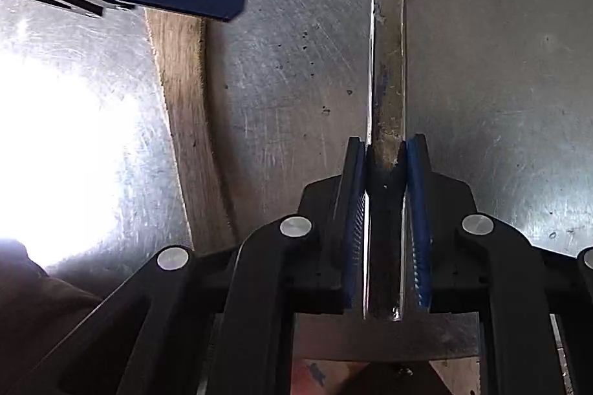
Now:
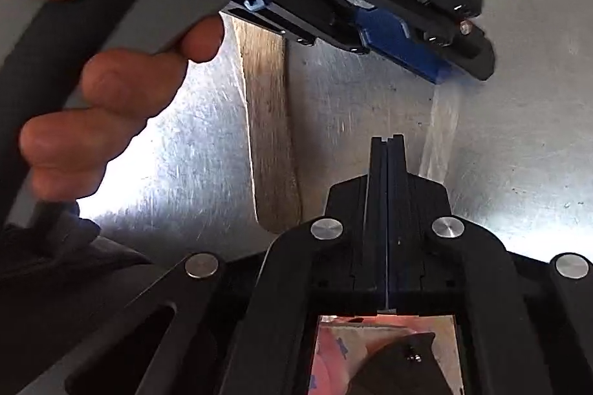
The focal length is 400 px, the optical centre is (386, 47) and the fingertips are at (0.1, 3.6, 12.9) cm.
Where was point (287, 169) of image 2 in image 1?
[219, 211]
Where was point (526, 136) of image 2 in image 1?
[498, 156]
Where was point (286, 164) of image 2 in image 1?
[218, 205]
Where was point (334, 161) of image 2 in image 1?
[268, 199]
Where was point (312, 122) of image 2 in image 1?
[239, 156]
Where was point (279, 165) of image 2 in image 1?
[210, 206]
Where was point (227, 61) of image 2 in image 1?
[151, 91]
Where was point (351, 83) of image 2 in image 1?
[278, 107]
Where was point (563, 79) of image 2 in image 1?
[541, 81]
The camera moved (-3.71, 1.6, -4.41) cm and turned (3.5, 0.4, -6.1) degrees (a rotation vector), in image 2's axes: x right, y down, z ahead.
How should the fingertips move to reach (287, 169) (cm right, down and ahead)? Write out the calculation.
Match in image 1: (219, 211)
Lens distortion: too large to triangulate
Depth by eye: about 23.5 cm
Right of the camera: about -6.1 cm
Down from the camera: about 7.6 cm
Offset = (right, down, depth) - fingertips = (-6.1, 7.6, 23.5) - (0.1, 3.6, 12.9) = (-6.2, 4.0, 10.6) cm
Between the fingers? no
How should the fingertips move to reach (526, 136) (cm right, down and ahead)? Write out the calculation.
Match in image 1: (498, 156)
Lens distortion: small
Without the rotation = (498, 156) rotated by (-3.5, -0.4, 6.1) degrees = (483, 194)
Shift in y = 194 - 136 = 58 px
Pixels from centre = 194 - 47 = 147 px
Depth = (focal length * move down - pixels from centre * move ahead) / shift = (400 * 1.6 - 147 * (-4.41)) / 58 = (640 - (-648.27)) / 58 = 1288.27 / 58 = 22.2 cm
Right of the camera: about 8.3 cm
Down from the camera: about 5.2 cm
Offset = (right, down, depth) - fingertips = (8.3, 5.2, 22.2) - (0.1, 3.6, 12.9) = (8.2, 1.6, 9.3) cm
Between the fingers? no
